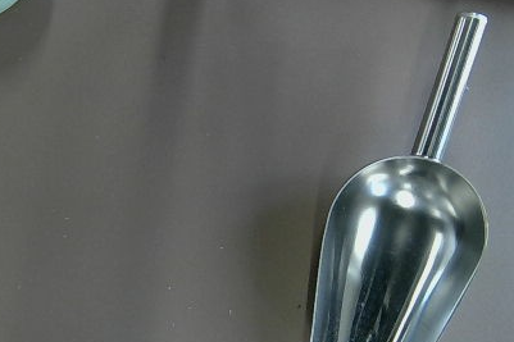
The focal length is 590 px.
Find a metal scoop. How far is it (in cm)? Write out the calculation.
Pixel: (406, 227)
Endpoints: (362, 170), (486, 232)
Apparent size = √((486 − 362)² + (232 − 170)²) = 139 px
Real size ≈ 8.3 cm
Distance from the camera = focal length × real size ÷ apparent size = 590 × 8.3 ÷ 139 = 35.2 cm
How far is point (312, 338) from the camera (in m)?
0.38
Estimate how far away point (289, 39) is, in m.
0.41
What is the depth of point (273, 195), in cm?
40.1
